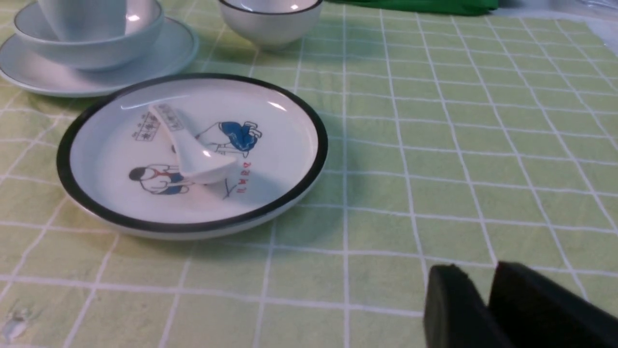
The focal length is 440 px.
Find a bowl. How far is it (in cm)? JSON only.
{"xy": [271, 22], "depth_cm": 42.7}
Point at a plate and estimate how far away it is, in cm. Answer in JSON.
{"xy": [256, 124], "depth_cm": 36.2}
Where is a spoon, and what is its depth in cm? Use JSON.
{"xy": [206, 166], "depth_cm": 30.1}
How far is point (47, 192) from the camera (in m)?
0.299
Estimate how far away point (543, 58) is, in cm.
49.4
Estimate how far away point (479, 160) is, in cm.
35.1
